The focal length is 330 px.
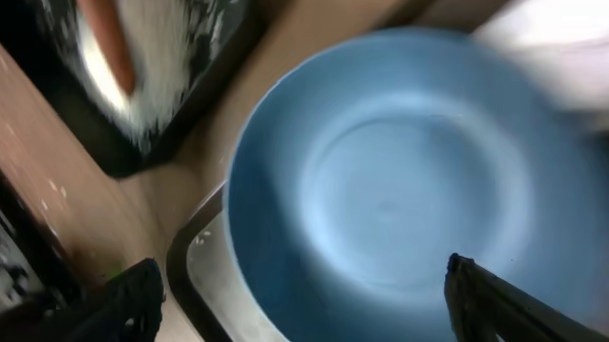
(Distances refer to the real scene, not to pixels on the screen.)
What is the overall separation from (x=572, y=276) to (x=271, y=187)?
7.20 inches

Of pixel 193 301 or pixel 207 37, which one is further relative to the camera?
pixel 193 301

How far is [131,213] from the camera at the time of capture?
31.4 cm

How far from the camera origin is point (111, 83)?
299 mm

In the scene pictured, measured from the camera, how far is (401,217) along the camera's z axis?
227mm

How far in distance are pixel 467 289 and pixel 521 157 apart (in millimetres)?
153

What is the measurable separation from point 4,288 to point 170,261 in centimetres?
22.2

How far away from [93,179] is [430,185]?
1.035 ft

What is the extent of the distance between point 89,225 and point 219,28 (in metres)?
0.24

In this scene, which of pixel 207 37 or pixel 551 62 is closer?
pixel 551 62

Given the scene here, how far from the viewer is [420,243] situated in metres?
0.23

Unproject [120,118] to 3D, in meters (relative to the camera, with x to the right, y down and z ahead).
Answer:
(-0.171, -0.049, 0.300)

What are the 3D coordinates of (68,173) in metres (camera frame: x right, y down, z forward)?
(-0.248, 0.002, 0.339)

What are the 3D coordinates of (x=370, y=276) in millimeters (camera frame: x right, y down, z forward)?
(48, 76, 239)

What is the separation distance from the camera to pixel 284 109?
0.21 m

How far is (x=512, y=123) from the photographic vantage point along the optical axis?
0.626ft

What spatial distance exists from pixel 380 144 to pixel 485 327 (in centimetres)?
16.2

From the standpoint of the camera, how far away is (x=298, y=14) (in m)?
0.24

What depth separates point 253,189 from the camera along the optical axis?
0.23 m

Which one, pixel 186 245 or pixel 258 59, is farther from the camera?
pixel 186 245

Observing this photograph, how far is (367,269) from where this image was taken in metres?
0.24

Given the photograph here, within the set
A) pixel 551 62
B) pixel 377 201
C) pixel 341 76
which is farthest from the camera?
pixel 377 201

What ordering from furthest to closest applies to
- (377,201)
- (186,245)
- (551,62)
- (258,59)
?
(186,245) → (258,59) → (377,201) → (551,62)
